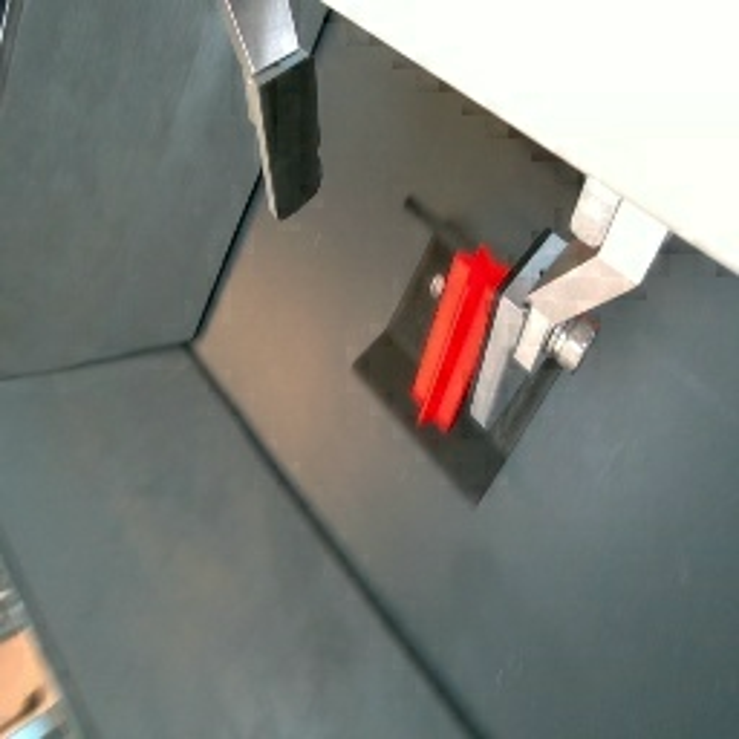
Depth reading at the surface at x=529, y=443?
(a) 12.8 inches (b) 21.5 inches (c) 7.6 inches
a
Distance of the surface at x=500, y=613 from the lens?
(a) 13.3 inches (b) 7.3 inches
a
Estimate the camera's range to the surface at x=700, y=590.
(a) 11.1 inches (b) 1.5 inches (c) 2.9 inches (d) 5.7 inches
a
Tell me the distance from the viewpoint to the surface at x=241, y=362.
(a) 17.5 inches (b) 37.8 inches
a
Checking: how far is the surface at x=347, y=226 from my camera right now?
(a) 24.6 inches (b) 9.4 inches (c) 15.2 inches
c
